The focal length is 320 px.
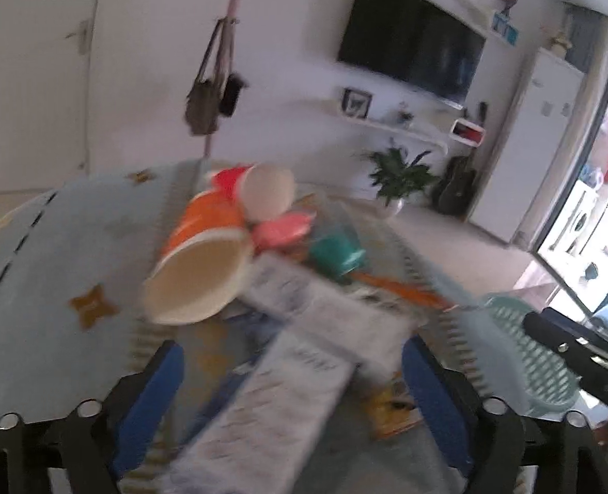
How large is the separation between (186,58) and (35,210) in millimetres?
1440

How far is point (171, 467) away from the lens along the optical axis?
0.363 feet

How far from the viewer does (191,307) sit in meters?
0.199

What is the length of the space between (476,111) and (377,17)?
1.163 m

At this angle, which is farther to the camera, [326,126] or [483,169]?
[483,169]

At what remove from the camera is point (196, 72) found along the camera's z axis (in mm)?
1388

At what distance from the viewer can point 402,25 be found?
146.5 cm

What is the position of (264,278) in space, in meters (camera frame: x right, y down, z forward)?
(-0.029, 0.023, 0.230)

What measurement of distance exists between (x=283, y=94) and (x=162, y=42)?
728mm

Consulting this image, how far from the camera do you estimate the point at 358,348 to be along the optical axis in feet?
0.656

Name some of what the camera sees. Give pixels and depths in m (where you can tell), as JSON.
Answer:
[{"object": "orange paper cup", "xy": [201, 268], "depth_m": 0.190}, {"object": "teal cup", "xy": [338, 250], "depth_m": 0.285}, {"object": "light blue rug", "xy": [10, 289]}, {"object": "white cup", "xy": [266, 191], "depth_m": 0.261}, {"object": "orange wrapper", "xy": [403, 289]}]

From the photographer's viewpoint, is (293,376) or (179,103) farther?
(179,103)

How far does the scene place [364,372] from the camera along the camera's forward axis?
0.647 ft

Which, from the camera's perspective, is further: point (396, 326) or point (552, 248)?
point (552, 248)

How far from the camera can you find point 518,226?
2275 mm

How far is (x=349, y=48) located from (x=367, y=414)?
70.58 inches

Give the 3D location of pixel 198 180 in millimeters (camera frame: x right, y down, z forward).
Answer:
(-135, -86, 388)

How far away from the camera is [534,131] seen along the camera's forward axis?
73.44 inches
